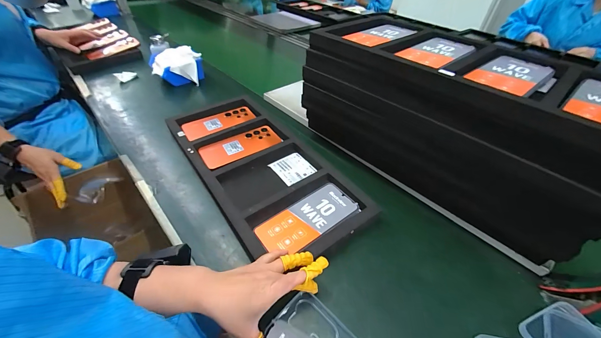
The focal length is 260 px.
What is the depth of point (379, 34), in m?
0.495
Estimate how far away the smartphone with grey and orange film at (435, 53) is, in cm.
43.2
